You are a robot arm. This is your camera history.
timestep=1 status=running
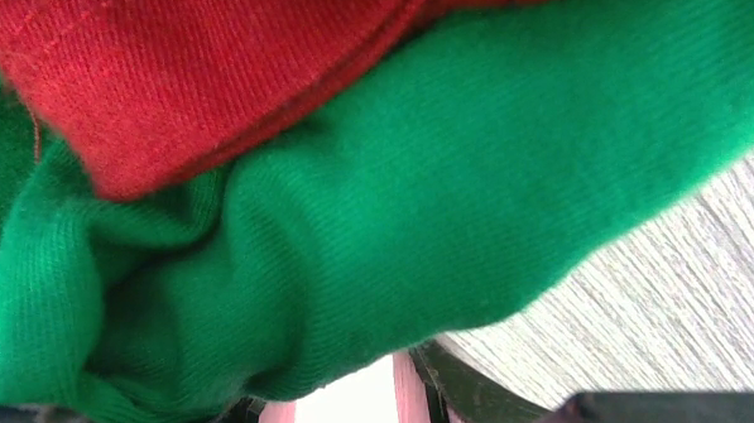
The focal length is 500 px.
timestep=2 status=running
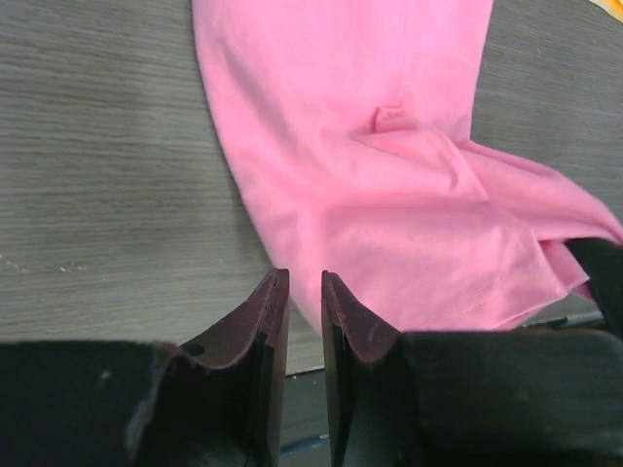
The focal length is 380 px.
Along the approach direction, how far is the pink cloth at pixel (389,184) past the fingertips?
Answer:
8 cm
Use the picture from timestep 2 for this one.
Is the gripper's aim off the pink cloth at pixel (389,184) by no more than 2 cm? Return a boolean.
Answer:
False
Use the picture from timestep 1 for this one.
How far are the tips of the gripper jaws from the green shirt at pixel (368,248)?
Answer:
10 cm
